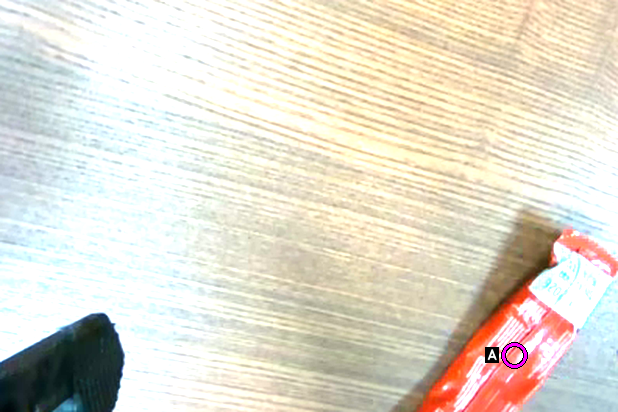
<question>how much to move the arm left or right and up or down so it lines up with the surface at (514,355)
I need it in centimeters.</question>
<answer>5.5 centimetres right, 8.2 centimetres down</answer>
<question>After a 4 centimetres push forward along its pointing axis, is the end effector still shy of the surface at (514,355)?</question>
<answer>Yes</answer>
